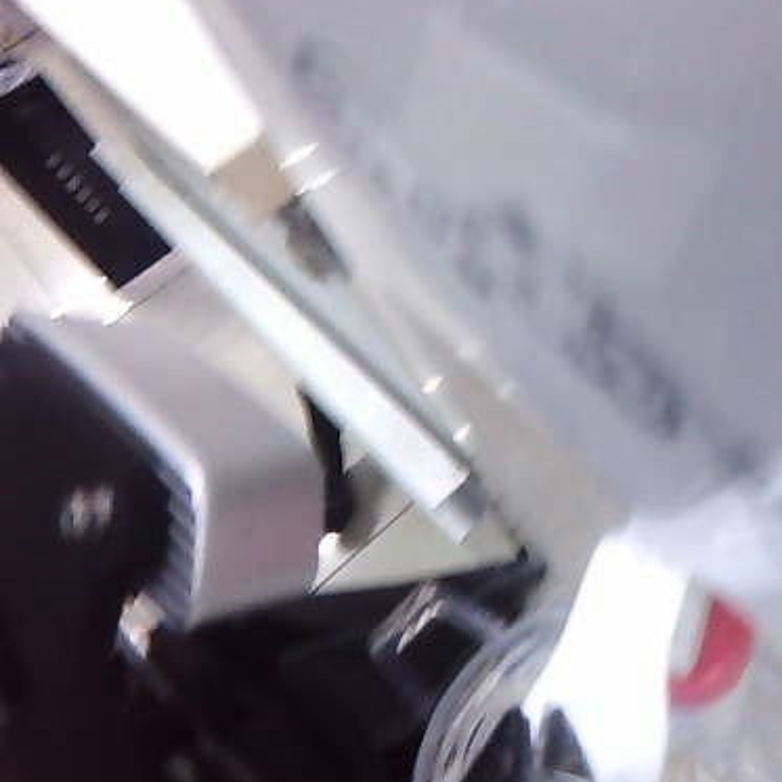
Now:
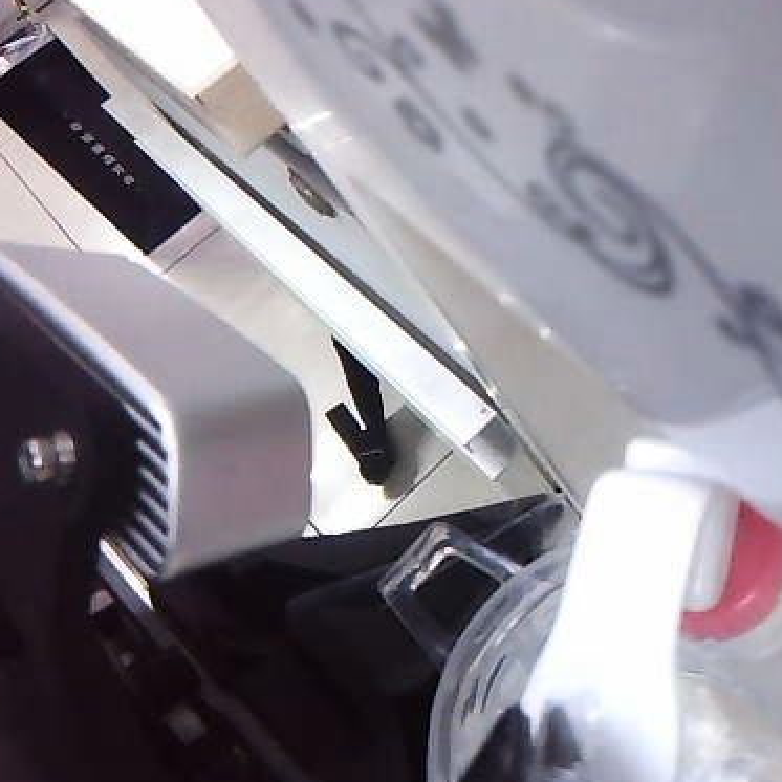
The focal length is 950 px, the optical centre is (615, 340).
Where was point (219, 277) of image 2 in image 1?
[188, 317]
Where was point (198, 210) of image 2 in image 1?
[168, 250]
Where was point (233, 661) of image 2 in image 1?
[230, 715]
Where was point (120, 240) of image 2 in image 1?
[90, 275]
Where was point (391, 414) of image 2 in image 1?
[350, 465]
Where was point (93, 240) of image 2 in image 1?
[59, 275]
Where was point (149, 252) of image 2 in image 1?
[120, 287]
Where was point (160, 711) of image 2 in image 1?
[157, 761]
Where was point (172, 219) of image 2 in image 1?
[142, 255]
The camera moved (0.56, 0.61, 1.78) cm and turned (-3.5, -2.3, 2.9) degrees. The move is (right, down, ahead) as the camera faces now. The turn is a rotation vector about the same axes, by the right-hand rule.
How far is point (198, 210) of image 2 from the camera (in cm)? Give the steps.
Same point in image 1: (168, 250)
Lens distortion: small
Corrected for the turn = (168, 250) rotated by (3.5, 2.3, -2.9) degrees = (205, 215)
Disparity in x = 205 - 198 = 7 px, too small to triangulate
Depth by eye ≈ 146.5 cm
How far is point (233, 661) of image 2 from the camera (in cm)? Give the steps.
Same point in image 1: (230, 715)
Lens distortion: small
Corrected for the turn = (230, 715) rotated by (3.5, 2.3, -2.9) degrees = (299, 662)
Disparity in x = 299 - 233 = 66 px
Pixels from centre = 299 - 615 = -316 px
Depth = (focal length * move right - pixels from centre * move ahead) / disparity = (950 * 0.56 - (-316) * 1.78) / 66 = (532 - (-562.48)) / 66 = 1094.48 / 66 = 16.6 cm
